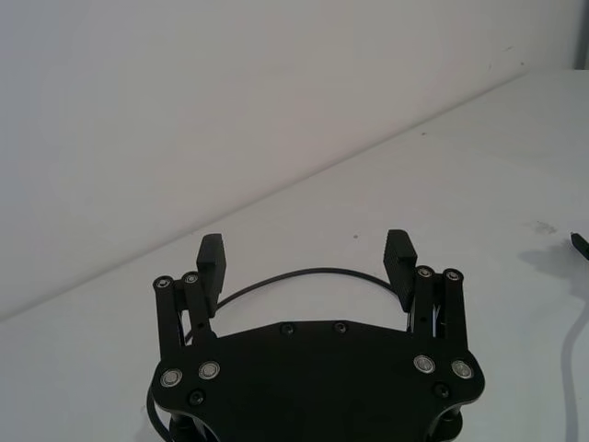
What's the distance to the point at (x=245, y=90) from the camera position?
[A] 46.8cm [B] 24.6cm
A
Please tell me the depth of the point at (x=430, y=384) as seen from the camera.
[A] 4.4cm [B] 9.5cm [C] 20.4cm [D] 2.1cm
B
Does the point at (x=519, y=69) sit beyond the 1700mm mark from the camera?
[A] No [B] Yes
A
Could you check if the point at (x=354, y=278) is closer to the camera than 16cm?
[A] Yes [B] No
B
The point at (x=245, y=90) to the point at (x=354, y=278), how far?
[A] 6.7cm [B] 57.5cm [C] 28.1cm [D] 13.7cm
C
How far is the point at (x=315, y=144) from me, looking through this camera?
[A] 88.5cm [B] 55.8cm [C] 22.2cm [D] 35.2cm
B
